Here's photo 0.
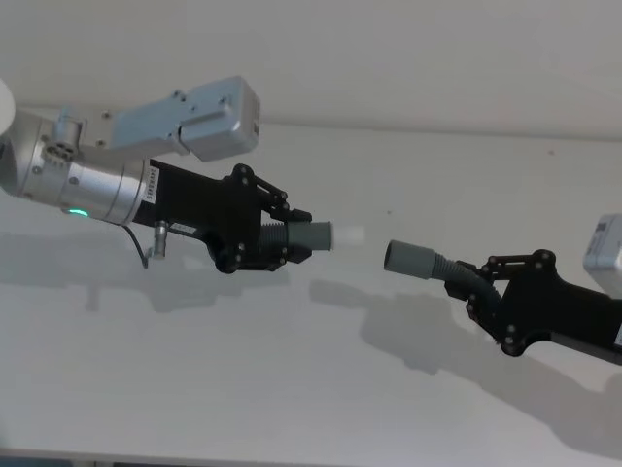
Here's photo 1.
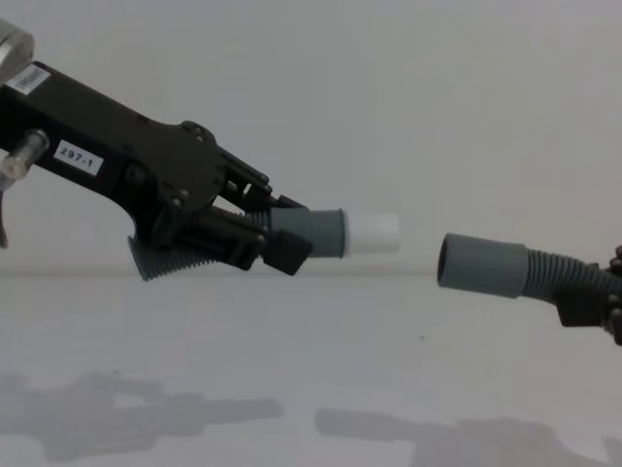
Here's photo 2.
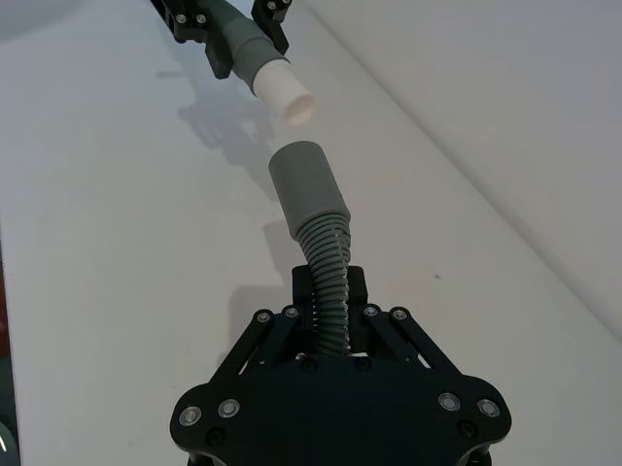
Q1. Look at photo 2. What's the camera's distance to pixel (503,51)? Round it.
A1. 18 inches.

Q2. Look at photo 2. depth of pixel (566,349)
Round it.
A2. 14 inches.

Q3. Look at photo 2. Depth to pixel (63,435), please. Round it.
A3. 9 inches.

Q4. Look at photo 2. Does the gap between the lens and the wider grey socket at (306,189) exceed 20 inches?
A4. No.

